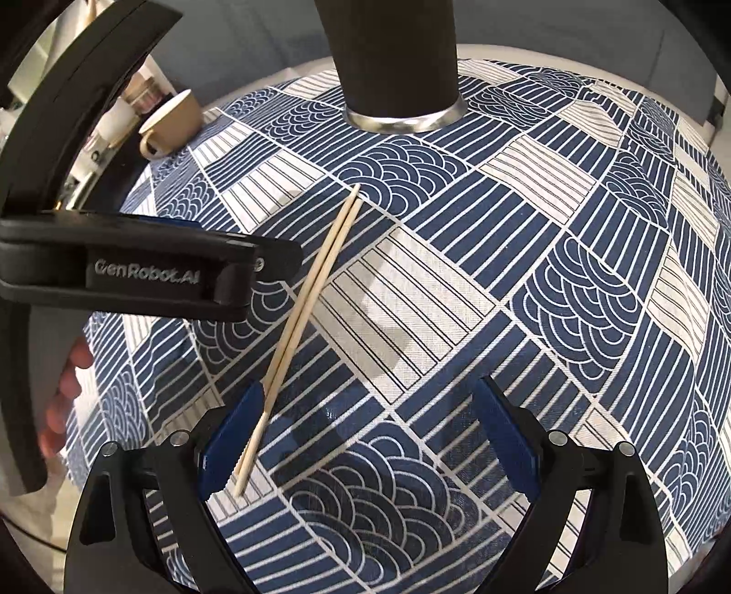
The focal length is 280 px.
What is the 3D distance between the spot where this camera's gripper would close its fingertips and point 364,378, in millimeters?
4

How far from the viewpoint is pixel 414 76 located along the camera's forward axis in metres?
0.160

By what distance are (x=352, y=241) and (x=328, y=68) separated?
404mm

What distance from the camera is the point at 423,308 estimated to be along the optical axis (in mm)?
141

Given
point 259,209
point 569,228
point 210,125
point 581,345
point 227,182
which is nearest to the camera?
point 581,345

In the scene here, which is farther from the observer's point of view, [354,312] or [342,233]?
[342,233]

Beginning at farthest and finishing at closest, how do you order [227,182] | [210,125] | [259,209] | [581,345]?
[210,125] → [227,182] → [259,209] → [581,345]

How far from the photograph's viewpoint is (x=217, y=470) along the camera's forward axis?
0.068 m

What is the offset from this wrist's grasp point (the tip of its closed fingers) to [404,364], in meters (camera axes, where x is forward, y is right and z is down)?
(0.002, 0.018, -0.007)

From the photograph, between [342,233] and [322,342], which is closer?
[322,342]

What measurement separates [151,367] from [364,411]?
0.541 feet

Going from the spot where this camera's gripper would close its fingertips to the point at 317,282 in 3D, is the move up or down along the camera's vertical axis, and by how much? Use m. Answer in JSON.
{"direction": "up", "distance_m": 0.049}

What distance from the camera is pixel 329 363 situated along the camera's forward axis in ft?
0.458

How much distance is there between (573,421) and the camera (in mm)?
100

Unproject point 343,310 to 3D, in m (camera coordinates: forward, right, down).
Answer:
(0.149, -0.011, 0.004)

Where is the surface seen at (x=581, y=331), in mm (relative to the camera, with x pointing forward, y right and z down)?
(116, 115, 15)

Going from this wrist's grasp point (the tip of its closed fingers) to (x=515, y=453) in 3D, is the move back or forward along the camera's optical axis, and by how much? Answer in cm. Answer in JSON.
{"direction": "back", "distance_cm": 5.8}

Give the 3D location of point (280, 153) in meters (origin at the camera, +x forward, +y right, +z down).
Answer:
(0.224, -0.078, -0.138)

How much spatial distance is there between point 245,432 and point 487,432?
3.64 inches

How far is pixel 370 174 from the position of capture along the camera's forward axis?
0.613ft

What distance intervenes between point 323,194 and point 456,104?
0.490 ft

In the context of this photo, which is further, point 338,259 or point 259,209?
point 259,209

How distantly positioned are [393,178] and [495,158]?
0.264 feet

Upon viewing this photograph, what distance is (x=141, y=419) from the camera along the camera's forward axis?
149mm

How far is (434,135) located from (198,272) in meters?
0.209

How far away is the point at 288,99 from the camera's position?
0.923 ft

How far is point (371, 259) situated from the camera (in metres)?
0.158
